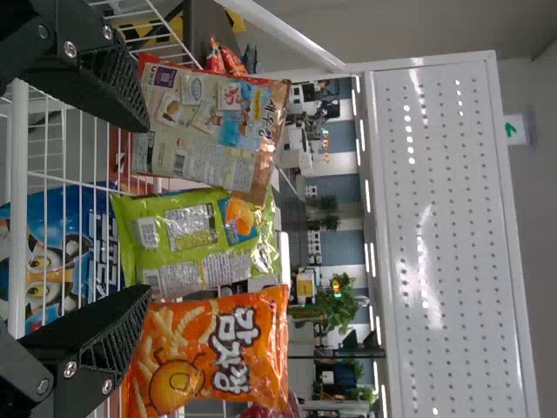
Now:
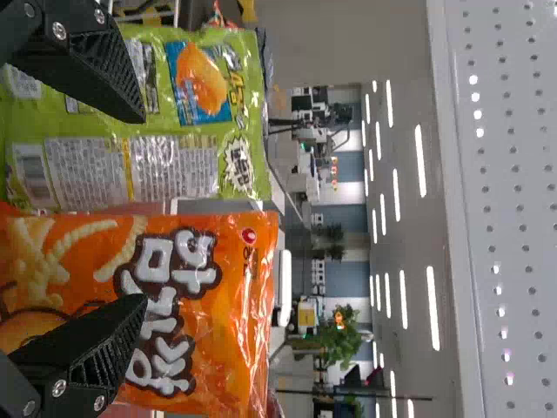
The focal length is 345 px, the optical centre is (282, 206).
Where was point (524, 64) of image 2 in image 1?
[427, 195]
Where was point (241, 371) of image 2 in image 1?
[274, 380]
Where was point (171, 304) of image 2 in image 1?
[238, 350]
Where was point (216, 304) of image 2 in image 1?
[259, 347]
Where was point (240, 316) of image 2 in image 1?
[271, 351]
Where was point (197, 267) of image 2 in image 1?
[248, 329]
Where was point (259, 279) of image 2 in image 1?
[279, 328]
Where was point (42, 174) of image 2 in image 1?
[157, 284]
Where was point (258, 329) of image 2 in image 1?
[280, 355]
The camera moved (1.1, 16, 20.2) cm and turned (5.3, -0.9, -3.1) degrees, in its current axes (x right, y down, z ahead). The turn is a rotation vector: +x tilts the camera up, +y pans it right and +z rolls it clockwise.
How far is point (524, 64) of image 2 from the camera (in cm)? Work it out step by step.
In image 1: (427, 195)
Lens distortion: small
Corrected for the turn = (427, 195) rotated by (-5.3, 0.9, 3.1) degrees = (433, 235)
Shift in y = 235 - 64 = 171 px
Pixels from centre = 235 - 206 = 29 px
Depth = (focal length * move down - pixels from centre * move ahead) / shift = (345 * 16 - 29 * 20.2) / 171 = (5520 - 585.8) / 171 = 4934.2 / 171 = 28.9 cm
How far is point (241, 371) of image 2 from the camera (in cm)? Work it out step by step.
In image 1: (274, 380)
Lens distortion: small
Corrected for the turn = (274, 380) rotated by (-5.3, 0.9, 3.1) degrees = (268, 421)
Shift in y = 421 - 371 = 50 px
Pixels from centre = 421 - 206 = 215 px
Depth = (focal length * move down - pixels from centre * move ahead) / shift = (345 * 16 - 215 * 20.2) / 50 = (5520 - 4343) / 50 = 1177 / 50 = 23.5 cm
